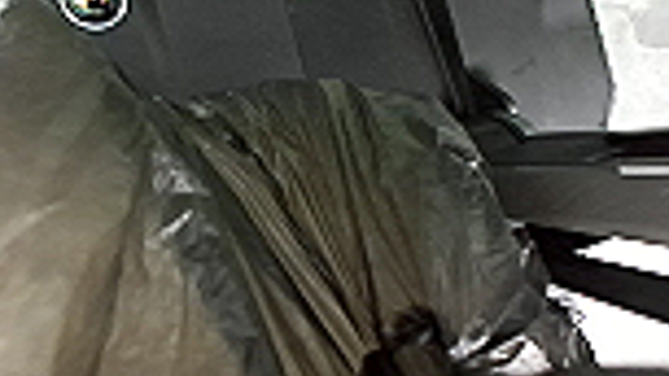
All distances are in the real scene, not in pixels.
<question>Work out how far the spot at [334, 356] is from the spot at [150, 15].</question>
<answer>around 38.7 centimeters</answer>
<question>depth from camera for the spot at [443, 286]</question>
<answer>around 12.5 centimeters</answer>
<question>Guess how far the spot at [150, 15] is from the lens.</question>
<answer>around 38.4 centimeters</answer>
